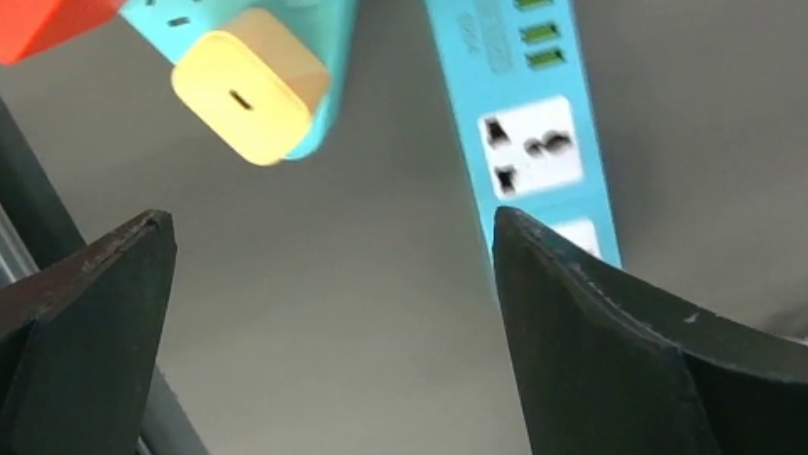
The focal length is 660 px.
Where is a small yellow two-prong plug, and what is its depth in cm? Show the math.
Location: (247, 78)
Endpoints: (204, 36), (307, 133)
Apparent size = sqrt((307 - 204)^2 + (133 - 36)^2) = 141 px
Actual size: about 4.3 cm
Distance from the camera = focal length * actual size / apparent size = 660 * 4.3 / 141 = 20.1 cm
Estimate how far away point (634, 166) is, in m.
0.28
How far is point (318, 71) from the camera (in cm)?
23.2
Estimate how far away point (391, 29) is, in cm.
27.1
